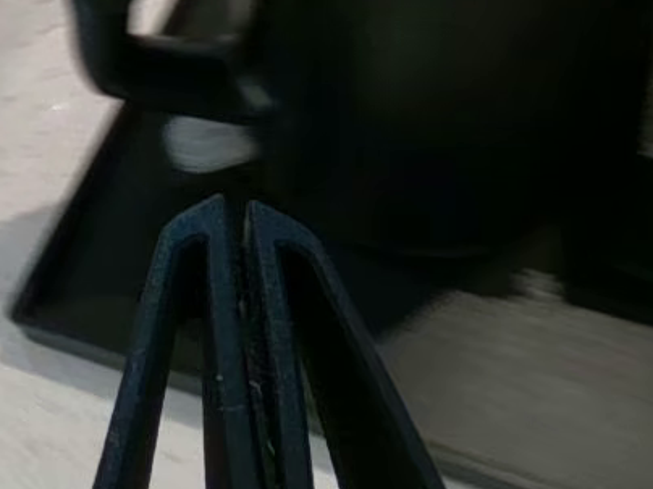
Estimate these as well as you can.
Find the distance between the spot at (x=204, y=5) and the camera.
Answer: ~0.434 m.
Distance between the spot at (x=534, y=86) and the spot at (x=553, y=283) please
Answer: ~0.081 m.
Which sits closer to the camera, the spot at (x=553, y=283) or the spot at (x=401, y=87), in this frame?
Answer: The spot at (x=401, y=87).
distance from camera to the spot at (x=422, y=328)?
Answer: ~0.363 m.
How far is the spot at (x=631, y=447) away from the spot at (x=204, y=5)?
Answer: ~0.235 m.
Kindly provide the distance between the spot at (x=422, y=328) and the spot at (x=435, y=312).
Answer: ~0.008 m.
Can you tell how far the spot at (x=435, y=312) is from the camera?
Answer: ~0.367 m.
